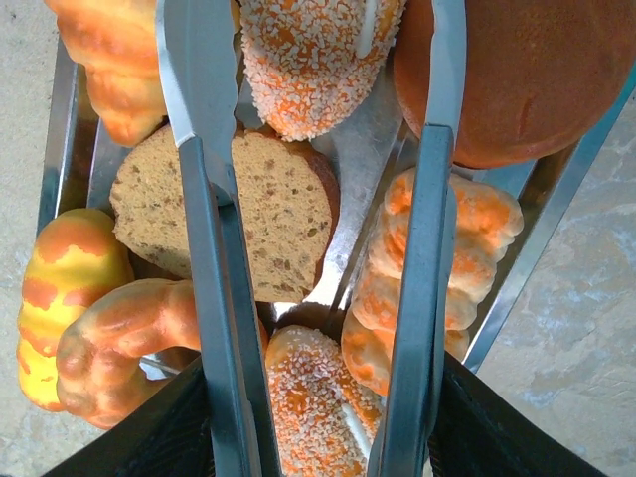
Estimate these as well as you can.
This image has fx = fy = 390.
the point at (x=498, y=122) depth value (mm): 149
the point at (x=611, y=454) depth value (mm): 237
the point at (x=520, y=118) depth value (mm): 147
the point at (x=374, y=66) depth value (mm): 157
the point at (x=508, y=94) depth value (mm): 144
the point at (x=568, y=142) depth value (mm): 157
